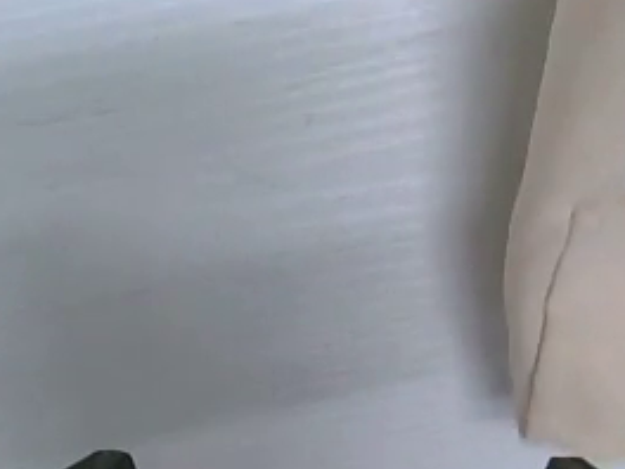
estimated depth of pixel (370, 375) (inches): 9.5
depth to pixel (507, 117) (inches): 8.7
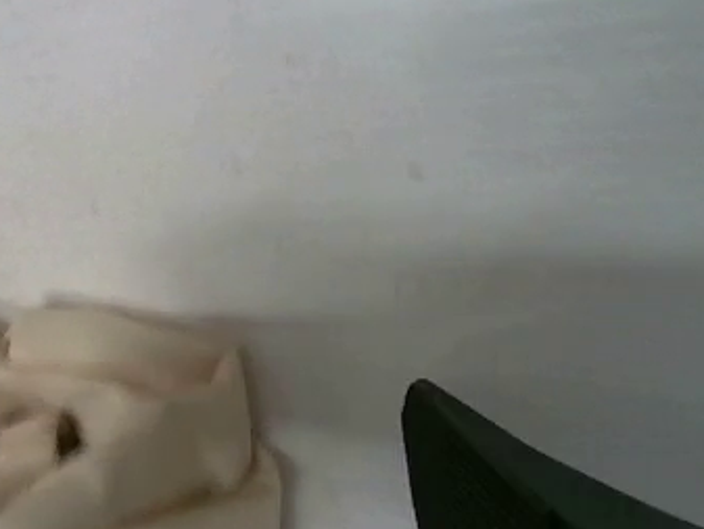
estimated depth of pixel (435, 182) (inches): 5.7
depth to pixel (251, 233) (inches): 6.4
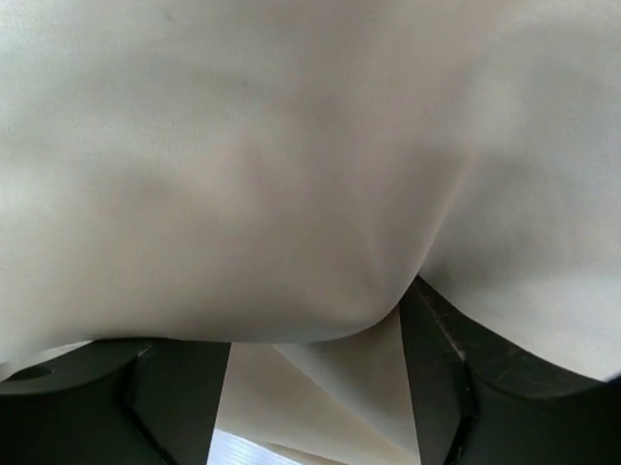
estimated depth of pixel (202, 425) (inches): 4.7
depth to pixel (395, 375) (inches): 6.2
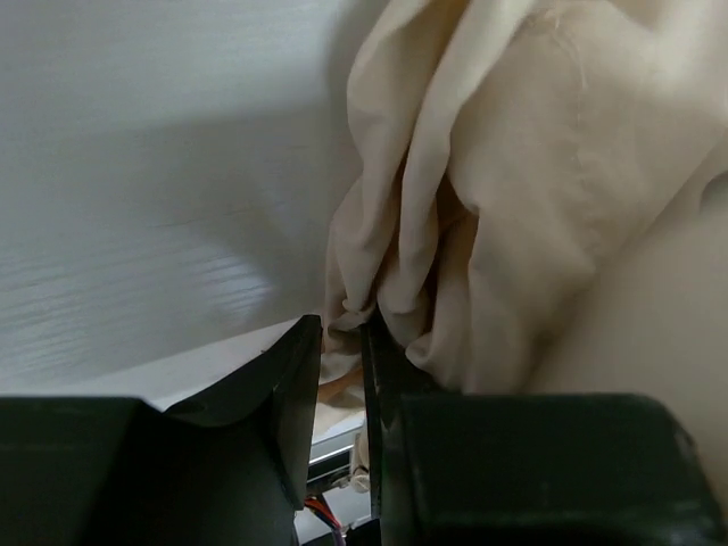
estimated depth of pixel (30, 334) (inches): 4.4
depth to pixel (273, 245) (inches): 4.7
